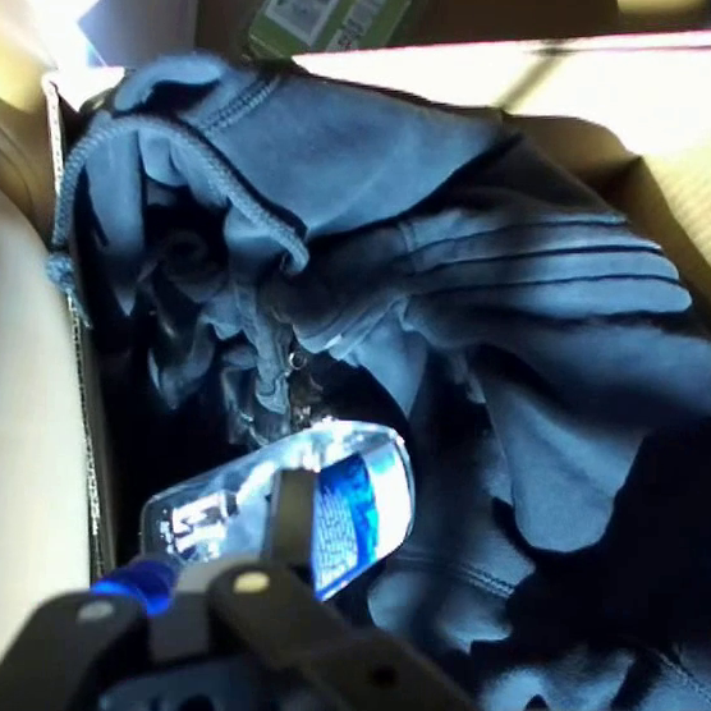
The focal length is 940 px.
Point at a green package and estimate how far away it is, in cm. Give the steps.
Position in the image: (339, 9)
Edge pixels: (257, 11), (416, 11)
Size in pixels = 416 − 257 = 159 px
Real size ≈ 10.6 cm
Depth = focal length × real size ÷ size in pixels = 940 × 10.6 ÷ 159 = 62.7 cm
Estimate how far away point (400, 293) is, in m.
0.45
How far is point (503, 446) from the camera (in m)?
0.44
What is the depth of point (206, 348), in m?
0.42
